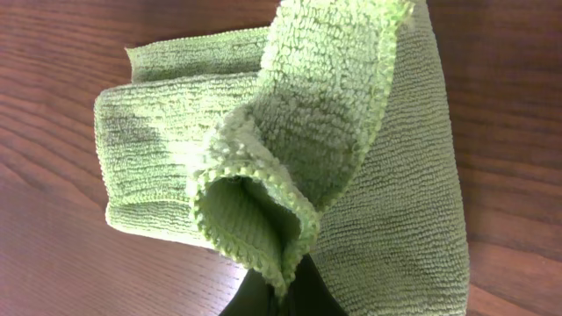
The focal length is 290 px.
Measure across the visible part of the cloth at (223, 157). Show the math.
Real span ≈ 18.7 cm
Opposite edges: (99, 157), (453, 157)
Span in the image = 453 - 99 = 354 px
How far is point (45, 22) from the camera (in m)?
0.215
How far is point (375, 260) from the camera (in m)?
0.118
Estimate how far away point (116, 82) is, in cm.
19.5
